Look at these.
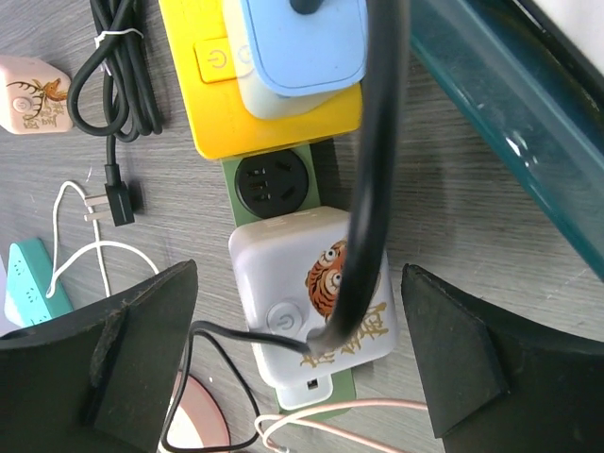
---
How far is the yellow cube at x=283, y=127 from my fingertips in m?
It measures 0.056 m.
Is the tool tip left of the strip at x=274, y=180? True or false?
false
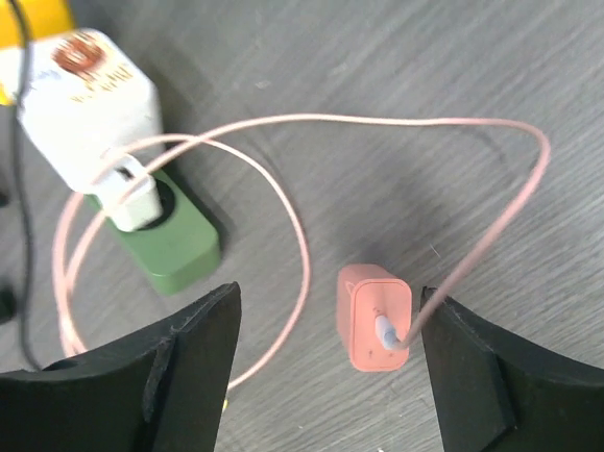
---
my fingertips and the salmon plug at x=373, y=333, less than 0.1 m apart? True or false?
true
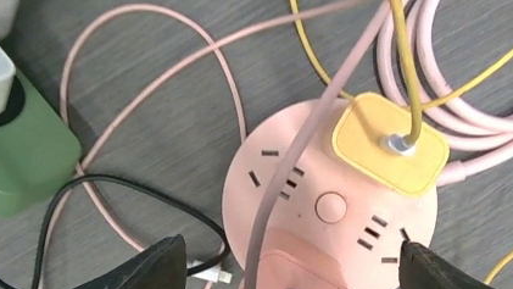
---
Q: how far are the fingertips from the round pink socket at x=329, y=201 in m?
Around 0.071 m, I'd say.
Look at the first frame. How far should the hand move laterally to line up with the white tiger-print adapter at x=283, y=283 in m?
About 0.004 m left, I think.
